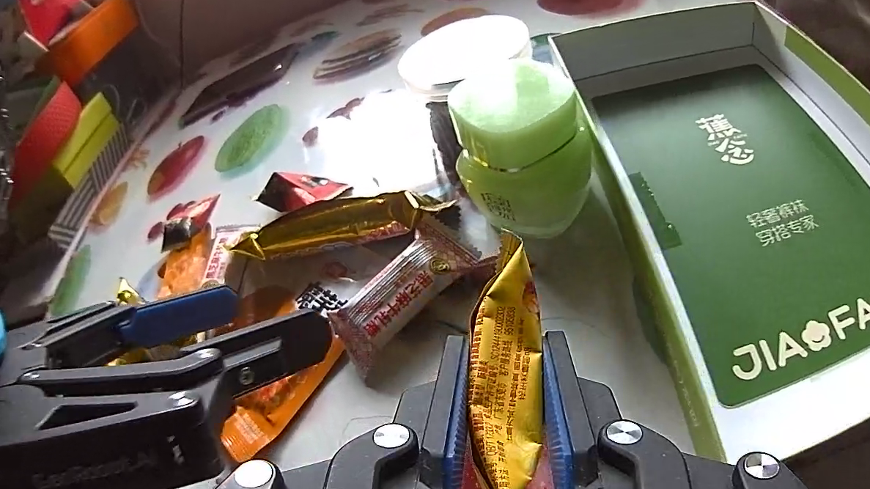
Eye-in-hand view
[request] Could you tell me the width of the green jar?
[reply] From the image, the width of the green jar is estimated at 5.6 centimeters.
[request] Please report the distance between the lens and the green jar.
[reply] The camera is separated from the green jar by 17.3 centimeters.
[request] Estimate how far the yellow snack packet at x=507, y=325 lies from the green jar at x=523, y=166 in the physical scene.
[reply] The distance separating the green jar at x=523, y=166 and the yellow snack packet at x=507, y=325 is roughly 7.6 centimeters.
